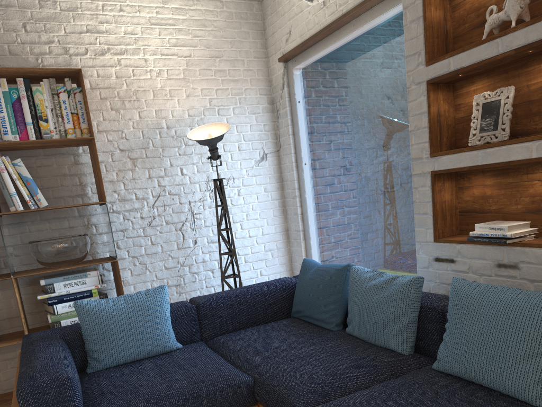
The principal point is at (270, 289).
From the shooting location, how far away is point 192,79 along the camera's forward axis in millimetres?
3703

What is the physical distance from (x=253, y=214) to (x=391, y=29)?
5.96 feet

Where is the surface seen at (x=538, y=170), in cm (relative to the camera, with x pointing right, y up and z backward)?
(120, 53, -207)

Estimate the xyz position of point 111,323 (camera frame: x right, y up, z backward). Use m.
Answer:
(-0.88, -0.19, -2.54)

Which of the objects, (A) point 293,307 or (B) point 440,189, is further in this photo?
(A) point 293,307

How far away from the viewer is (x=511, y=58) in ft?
6.45

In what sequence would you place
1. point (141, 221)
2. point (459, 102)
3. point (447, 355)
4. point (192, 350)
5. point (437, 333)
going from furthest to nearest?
point (141, 221), point (192, 350), point (459, 102), point (437, 333), point (447, 355)

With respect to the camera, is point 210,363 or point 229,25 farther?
point 229,25

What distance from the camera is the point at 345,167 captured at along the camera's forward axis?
3.47m

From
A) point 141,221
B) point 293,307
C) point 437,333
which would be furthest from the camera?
point 141,221

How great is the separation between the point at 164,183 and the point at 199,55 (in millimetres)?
1061

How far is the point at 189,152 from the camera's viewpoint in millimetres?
3766

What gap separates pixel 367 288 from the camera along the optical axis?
2441 mm

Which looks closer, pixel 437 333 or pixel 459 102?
pixel 437 333

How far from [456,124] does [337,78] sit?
4.09ft

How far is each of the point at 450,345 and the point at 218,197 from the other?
8.40 ft

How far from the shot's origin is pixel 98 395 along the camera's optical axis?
7.26ft

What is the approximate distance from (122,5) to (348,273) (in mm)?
2622

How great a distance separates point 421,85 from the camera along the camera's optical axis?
92.1 inches

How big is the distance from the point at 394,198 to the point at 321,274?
75cm

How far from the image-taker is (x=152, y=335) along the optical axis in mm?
2631

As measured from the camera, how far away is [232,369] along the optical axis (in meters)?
2.36

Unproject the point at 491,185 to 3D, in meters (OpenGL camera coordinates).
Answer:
(1.10, 0.52, -2.29)
